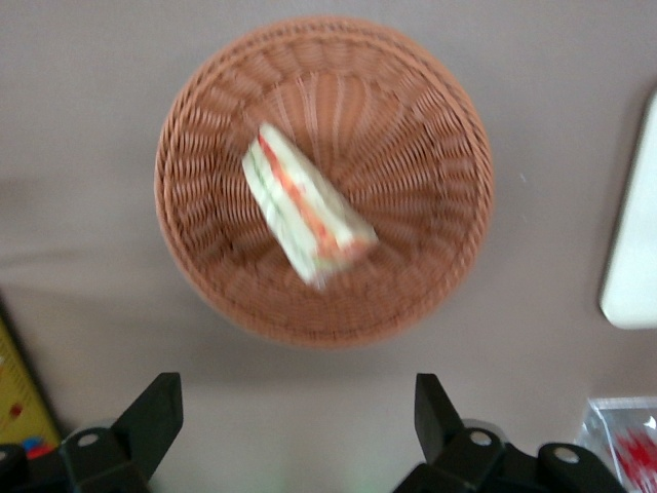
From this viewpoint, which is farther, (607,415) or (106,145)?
(607,415)

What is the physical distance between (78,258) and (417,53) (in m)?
0.39

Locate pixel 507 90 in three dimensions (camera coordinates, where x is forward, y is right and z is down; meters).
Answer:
(0.362, 0.161, -0.147)

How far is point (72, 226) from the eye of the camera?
0.41m

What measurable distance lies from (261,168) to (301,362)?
25.0 cm

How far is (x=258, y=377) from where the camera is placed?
492mm

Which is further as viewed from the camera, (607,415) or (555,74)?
(607,415)

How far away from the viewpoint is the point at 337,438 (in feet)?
1.74

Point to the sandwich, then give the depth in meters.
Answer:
(306, 218), 0.297 meters

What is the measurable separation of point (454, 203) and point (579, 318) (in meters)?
0.23

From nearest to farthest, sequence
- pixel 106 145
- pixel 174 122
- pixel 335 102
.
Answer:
pixel 174 122, pixel 335 102, pixel 106 145

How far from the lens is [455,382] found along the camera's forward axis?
49.5 centimetres

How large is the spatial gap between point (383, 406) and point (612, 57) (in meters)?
0.44

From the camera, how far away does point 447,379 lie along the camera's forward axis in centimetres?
49.3

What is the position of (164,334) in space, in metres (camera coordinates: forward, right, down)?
(0.467, -0.196, 0.097)

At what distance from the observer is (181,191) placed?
0.36 meters

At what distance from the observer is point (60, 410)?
0.51 meters

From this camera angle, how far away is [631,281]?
1.434ft
